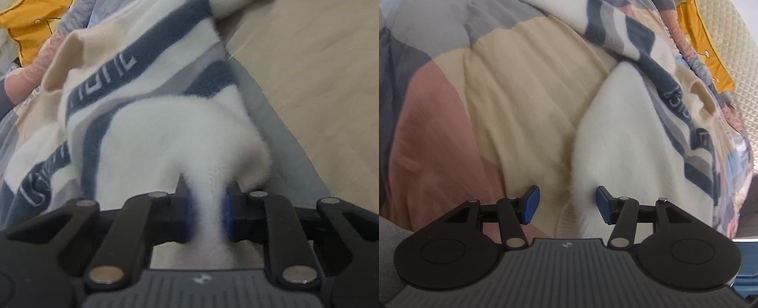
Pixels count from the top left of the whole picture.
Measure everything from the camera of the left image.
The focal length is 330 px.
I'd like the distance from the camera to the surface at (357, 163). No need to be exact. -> 17 centimetres.
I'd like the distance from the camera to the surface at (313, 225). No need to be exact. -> 9 centimetres.
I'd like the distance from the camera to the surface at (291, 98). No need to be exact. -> 22 centimetres.
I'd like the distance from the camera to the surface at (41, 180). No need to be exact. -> 42 centimetres.
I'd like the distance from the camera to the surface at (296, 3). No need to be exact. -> 25 centimetres.
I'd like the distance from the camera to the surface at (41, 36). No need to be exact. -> 100 centimetres.
